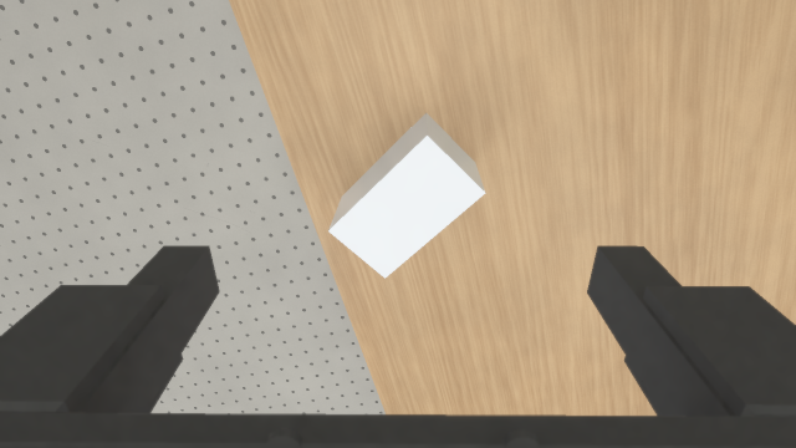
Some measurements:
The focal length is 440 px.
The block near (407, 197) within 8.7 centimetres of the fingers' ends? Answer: yes
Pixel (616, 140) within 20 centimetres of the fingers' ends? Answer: yes
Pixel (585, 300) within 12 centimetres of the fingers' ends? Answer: no
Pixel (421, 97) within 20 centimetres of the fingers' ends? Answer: yes
